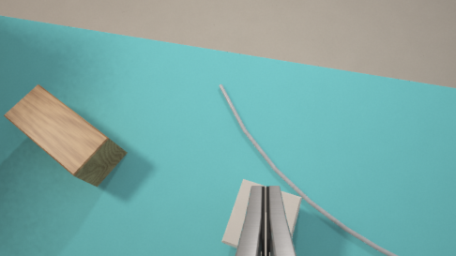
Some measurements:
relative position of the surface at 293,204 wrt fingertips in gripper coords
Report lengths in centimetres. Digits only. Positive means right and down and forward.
[+2.1, +5.1, +6.3]
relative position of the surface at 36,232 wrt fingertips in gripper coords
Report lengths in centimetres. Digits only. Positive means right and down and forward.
[-20.7, +10.6, +9.3]
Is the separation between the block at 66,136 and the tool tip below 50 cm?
Yes.
